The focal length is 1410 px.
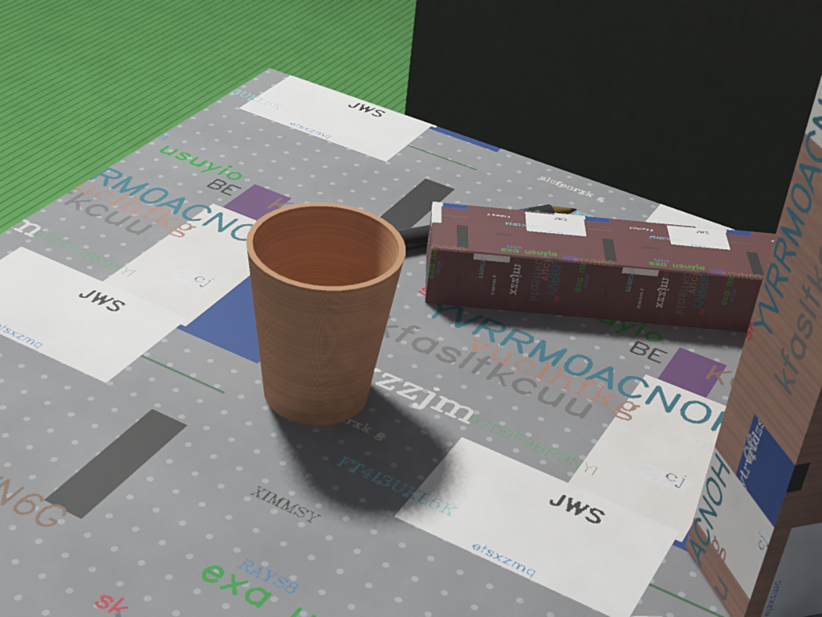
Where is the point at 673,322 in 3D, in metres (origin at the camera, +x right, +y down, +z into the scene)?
(0.147, 0.008, 0.789)

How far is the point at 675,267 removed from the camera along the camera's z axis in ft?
2.531

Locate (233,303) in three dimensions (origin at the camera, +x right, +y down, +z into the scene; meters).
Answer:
(-0.097, -0.003, 0.769)

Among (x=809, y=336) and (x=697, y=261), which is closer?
(x=809, y=336)

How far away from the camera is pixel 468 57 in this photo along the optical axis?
3.967 feet

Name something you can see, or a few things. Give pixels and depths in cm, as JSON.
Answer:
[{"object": "box", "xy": [594, 267], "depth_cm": 76.9}]

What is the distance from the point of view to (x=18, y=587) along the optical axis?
590mm

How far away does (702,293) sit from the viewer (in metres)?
0.777

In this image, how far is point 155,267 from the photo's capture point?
2.589 feet

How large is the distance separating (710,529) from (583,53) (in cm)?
61.3

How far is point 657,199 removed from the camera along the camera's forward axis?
46.63 inches

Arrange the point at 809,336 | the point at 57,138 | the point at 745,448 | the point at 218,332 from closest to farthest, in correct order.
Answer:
the point at 809,336 → the point at 745,448 → the point at 218,332 → the point at 57,138

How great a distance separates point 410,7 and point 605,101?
2348mm

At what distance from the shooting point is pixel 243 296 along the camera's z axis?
2.543ft

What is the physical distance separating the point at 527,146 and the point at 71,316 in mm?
572

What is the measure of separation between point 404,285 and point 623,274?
0.123 metres

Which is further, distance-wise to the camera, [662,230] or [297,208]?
[662,230]

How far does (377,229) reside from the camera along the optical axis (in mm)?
685
